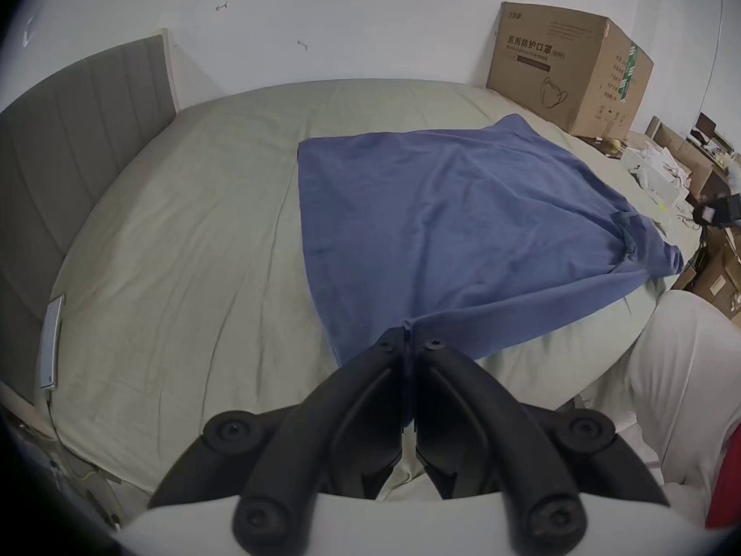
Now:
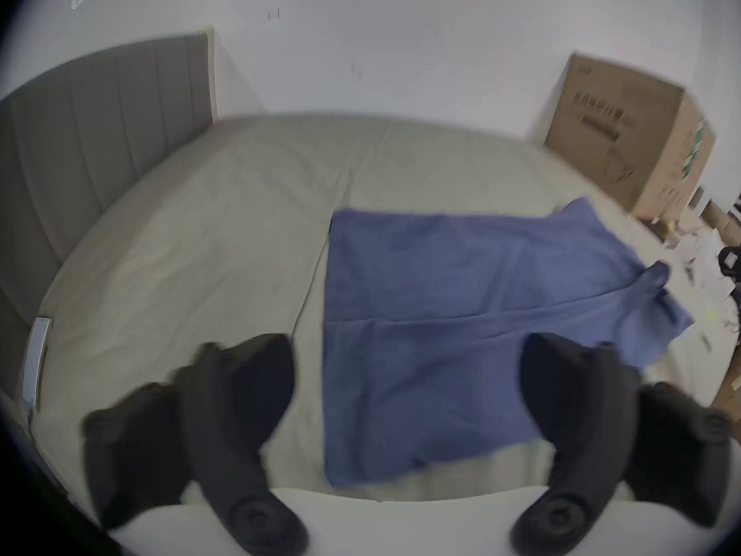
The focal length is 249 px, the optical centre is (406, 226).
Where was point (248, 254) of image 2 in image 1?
[235, 182]
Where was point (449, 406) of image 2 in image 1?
[403, 242]
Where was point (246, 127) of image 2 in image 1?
[210, 109]
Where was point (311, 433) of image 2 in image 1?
[297, 276]
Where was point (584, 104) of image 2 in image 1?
[517, 45]
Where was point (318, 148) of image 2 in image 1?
[278, 110]
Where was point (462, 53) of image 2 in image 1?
[397, 14]
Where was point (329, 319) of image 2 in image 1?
[305, 202]
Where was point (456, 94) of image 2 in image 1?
[396, 50]
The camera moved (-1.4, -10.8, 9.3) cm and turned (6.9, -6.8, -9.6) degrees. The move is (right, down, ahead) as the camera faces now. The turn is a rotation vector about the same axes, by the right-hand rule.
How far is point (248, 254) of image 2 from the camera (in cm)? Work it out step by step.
Same point in image 1: (235, 182)
Lens distortion: too large to triangulate
Estimated depth ≈ 28.5 cm
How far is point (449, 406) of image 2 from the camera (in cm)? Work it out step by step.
Same point in image 1: (403, 242)
Lens distortion: too large to triangulate
Estimated depth ≈ 18.4 cm
